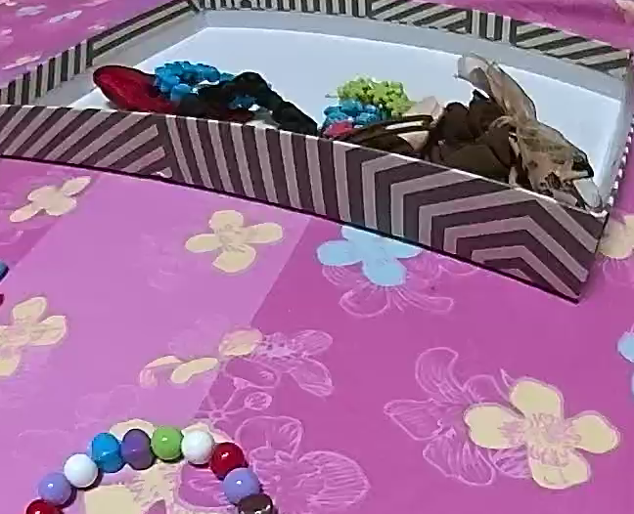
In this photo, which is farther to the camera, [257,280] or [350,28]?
[350,28]

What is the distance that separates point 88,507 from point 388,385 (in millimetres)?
93

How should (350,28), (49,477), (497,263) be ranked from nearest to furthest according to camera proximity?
1. (49,477)
2. (497,263)
3. (350,28)

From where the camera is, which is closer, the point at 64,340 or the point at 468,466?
the point at 468,466

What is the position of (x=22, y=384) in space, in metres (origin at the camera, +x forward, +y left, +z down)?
(0.183, 0.099, 0.039)

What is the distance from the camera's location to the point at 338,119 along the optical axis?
290 mm

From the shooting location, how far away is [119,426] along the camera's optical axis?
0.548 ft

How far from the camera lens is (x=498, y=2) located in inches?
19.12

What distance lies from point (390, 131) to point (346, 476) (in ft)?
0.50

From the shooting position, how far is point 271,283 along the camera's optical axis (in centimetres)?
21.4

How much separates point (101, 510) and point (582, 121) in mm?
316

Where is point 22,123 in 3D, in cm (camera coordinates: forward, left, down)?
(29.6, 15.2, -8.1)

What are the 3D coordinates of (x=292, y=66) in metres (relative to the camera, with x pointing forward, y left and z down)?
(0.383, 0.012, -0.126)

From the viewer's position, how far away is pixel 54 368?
0.19 meters

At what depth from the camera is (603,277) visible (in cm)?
21.6

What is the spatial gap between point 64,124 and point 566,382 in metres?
0.25

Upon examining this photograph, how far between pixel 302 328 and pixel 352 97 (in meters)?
0.15

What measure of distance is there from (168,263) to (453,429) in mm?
124

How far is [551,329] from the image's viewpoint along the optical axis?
7.60 inches

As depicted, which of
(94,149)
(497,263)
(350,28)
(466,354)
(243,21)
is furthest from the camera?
(243,21)

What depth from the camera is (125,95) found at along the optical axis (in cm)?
28.1

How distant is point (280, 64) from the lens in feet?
1.28

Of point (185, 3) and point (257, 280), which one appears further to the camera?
point (185, 3)
